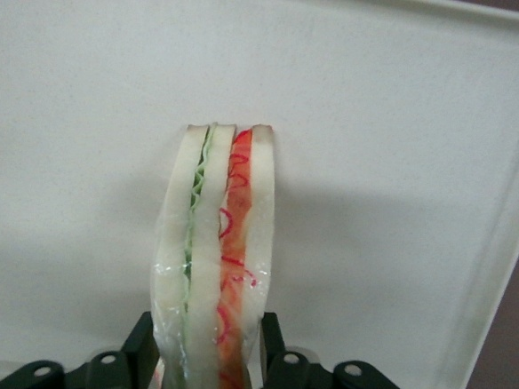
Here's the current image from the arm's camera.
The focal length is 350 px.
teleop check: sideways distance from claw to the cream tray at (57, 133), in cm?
left: 8.5
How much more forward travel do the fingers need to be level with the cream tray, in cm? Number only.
3.9
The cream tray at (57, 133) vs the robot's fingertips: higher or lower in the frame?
higher
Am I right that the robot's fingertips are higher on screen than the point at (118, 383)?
yes
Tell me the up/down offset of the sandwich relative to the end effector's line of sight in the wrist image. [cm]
up: 3.7
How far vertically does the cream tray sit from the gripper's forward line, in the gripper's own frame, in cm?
up: 9.3
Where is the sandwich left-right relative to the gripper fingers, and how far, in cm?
right: 0.4
